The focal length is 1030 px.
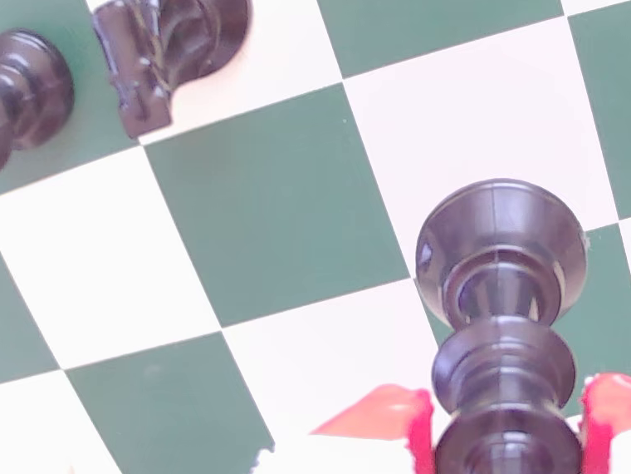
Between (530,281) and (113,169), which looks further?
(113,169)

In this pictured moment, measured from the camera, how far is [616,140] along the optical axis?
0.533ft

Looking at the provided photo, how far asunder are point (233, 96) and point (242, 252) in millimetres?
29

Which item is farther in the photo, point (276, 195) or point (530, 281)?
point (276, 195)

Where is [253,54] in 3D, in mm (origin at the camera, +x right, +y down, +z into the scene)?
(-10, -29, 163)

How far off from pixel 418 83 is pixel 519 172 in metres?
0.022

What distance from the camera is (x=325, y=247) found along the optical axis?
0.177 m

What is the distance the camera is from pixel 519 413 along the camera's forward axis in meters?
0.108

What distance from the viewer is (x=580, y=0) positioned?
153mm

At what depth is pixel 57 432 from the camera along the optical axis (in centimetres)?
20.4

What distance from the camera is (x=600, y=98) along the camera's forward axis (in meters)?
0.159

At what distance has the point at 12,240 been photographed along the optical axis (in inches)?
7.27

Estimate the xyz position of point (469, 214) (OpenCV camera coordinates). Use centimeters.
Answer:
(2.1, -0.3, 14.0)

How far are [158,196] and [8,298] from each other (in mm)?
41

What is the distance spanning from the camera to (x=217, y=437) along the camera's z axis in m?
0.199

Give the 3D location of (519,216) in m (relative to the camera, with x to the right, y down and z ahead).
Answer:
(0.028, -0.003, 0.139)

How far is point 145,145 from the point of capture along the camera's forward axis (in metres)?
0.172

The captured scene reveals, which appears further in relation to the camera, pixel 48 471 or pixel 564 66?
pixel 48 471

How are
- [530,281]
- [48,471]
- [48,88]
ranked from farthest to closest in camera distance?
[48,471] → [48,88] → [530,281]

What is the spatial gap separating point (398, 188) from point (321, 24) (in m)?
0.031

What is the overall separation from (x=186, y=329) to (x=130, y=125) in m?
0.064

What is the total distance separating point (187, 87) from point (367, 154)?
32 mm

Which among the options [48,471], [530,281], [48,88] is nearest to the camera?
[530,281]
